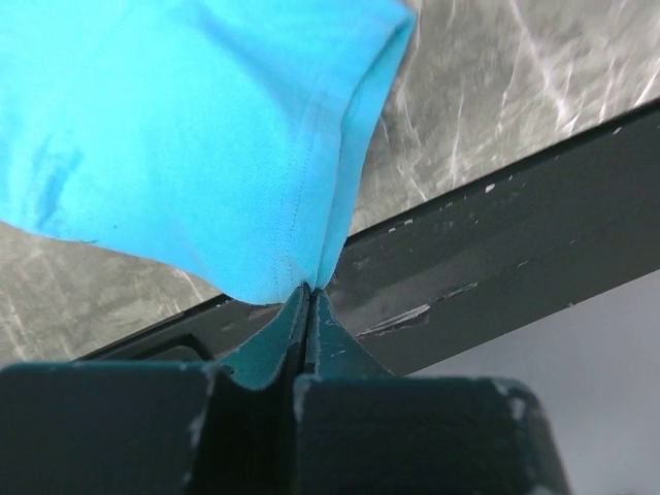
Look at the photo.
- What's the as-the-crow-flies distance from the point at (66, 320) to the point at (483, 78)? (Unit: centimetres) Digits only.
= 28.9
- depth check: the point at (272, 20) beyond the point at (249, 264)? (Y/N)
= N
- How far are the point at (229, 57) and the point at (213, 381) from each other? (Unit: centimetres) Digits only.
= 18.7
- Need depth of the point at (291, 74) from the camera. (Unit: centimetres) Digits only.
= 19.5
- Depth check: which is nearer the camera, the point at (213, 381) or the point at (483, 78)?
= point at (213, 381)
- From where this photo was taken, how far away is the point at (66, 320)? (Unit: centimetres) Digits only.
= 25.7
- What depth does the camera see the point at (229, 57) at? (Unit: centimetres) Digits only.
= 18.9
